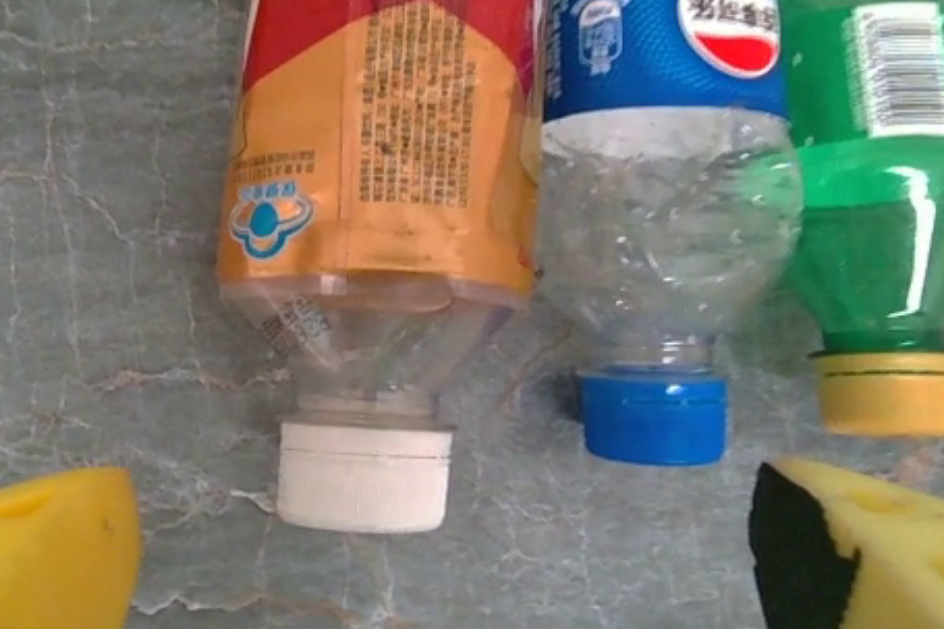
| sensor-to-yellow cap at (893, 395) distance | 6.9in |
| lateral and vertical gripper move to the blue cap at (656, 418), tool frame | Right 1.7in, down 1.5in |
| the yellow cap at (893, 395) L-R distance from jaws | Right 3.9in |
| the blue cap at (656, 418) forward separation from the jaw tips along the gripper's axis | 2.4in |
